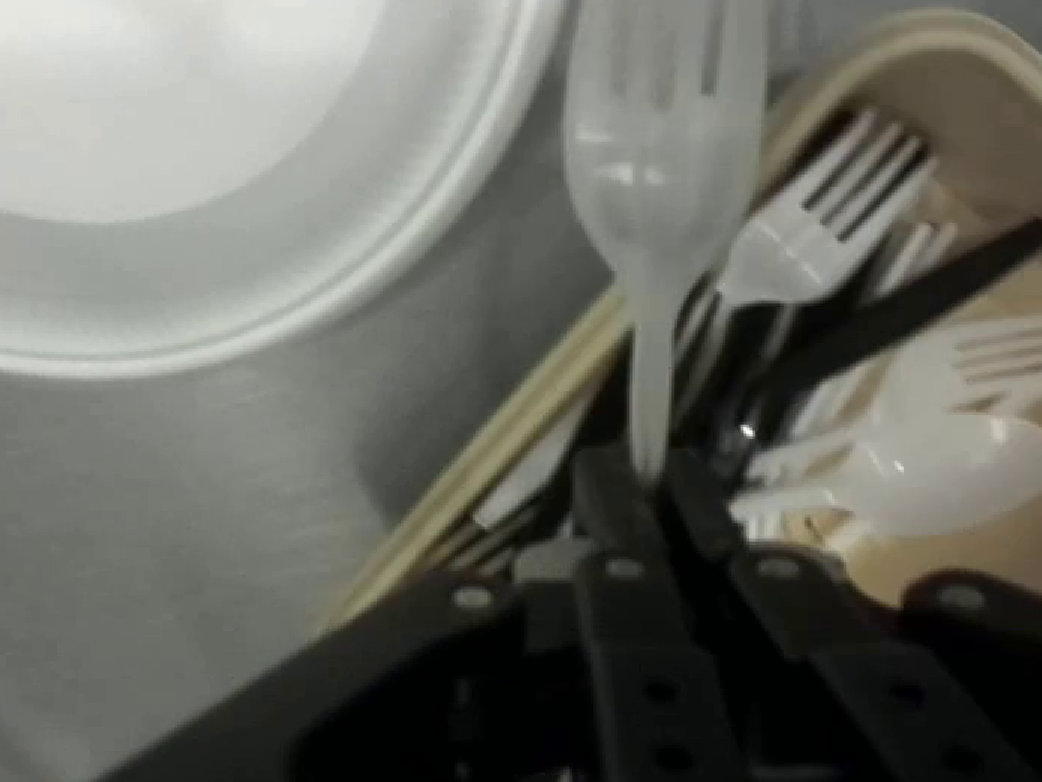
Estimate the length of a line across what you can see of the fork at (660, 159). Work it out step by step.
Physical size ≈ 2.7 cm
Endpoints: (565, 150), (755, 169)
Size in the image = √((755 − 565)² + (169 − 150)²) = 191 px
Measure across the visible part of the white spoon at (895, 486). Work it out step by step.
Physical size ≈ 3.1 cm
Endpoints: (884, 424), (905, 537)
Size in the image = √((905 − 884)² + (537 − 424)²) = 115 px
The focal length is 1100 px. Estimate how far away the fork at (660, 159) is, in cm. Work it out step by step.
Depth = focal length × physical size ÷ size in the image = 1100 × 2.7 ÷ 191 = 15.5 cm
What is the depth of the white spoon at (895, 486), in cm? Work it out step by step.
Depth = focal length × physical size ÷ size in the image = 1100 × 3.1 ÷ 115 = 29.7 cm
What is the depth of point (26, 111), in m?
0.261
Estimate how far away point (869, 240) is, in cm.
25.5
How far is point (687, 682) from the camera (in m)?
0.099
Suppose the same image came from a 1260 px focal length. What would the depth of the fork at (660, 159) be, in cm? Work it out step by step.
Depth = focal length × physical size ÷ size in the image = 1260 × 2.7 ÷ 191 = 17.8 cm
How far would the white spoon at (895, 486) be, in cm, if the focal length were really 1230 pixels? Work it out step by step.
Depth = focal length × physical size ÷ size in the image = 1230 × 3.1 ÷ 115 = 33.2 cm
